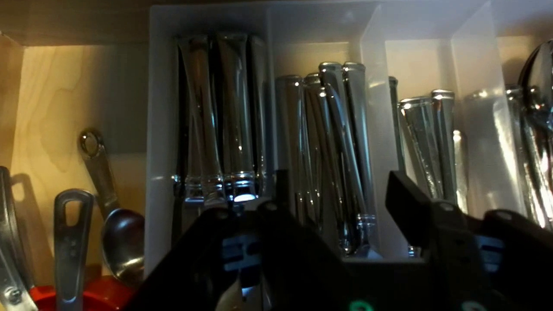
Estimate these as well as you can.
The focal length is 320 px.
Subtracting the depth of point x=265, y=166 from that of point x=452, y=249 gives -116 mm.
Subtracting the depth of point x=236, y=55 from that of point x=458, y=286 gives -138 mm.
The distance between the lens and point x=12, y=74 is 232 mm.
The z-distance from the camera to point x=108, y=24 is 223 mm.
